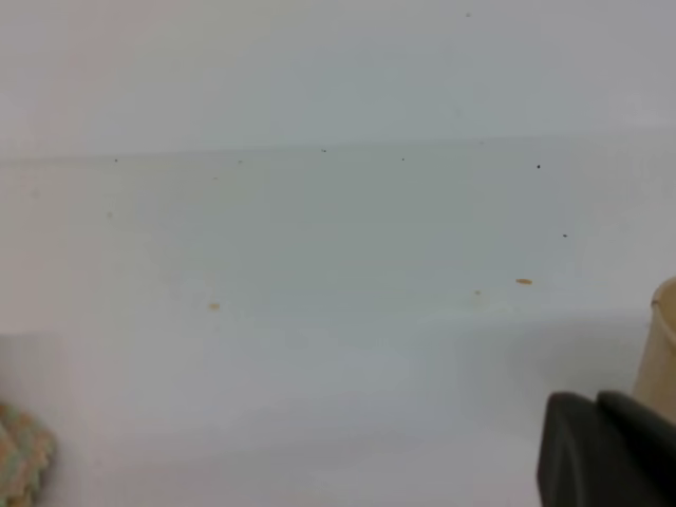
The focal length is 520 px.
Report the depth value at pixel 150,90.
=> Around 44.3 centimetres.
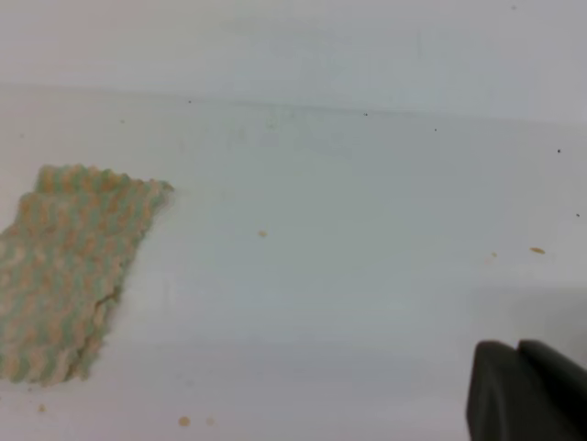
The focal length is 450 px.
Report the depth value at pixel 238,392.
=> Around 25.2 centimetres.
